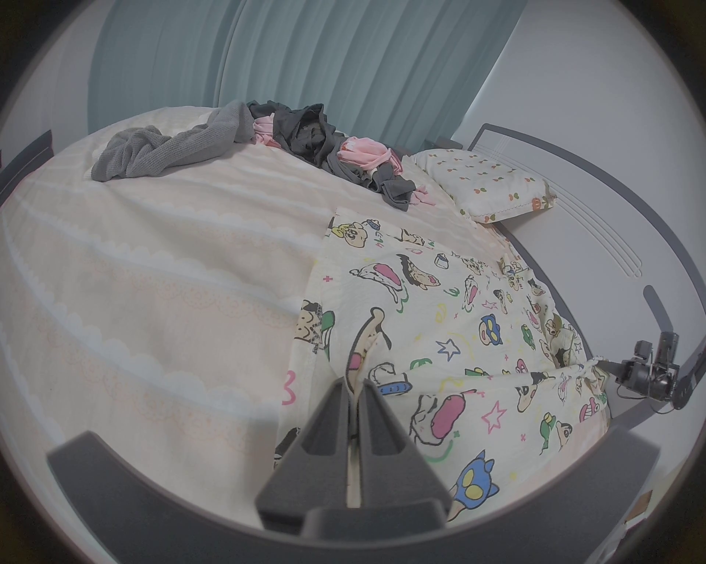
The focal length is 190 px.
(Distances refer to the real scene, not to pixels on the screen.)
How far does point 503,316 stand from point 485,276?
73 millimetres

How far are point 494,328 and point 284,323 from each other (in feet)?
0.781

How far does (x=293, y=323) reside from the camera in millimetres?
128

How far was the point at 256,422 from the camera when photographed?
8.3cm

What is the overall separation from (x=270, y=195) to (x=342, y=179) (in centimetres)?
16.4

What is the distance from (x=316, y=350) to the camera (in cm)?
11.6

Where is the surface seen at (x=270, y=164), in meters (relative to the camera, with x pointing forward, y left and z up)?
(0.297, 0.149, 0.215)

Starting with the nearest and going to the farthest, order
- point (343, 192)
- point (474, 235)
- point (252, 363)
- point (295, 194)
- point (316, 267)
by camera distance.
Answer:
point (252, 363), point (316, 267), point (295, 194), point (343, 192), point (474, 235)

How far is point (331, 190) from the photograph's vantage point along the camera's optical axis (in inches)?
11.57

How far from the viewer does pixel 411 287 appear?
17.1 centimetres

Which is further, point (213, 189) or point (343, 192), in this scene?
point (343, 192)

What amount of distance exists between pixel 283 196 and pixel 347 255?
5.19 inches

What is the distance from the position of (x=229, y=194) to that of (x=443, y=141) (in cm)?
153.4

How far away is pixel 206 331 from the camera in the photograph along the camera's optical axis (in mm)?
103

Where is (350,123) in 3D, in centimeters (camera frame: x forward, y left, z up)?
(106.7, 1.2, 108.8)

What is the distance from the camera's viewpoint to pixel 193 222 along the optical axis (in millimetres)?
150

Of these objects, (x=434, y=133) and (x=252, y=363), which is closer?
(x=252, y=363)

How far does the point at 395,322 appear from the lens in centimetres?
13.5

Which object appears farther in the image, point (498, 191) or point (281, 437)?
point (498, 191)

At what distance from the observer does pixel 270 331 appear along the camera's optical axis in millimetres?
119

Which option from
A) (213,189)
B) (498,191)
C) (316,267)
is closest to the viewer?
(316,267)

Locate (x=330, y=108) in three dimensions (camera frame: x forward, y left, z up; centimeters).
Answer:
(98.1, 14.5, 114.6)

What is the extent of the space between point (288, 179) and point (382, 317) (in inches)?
10.62
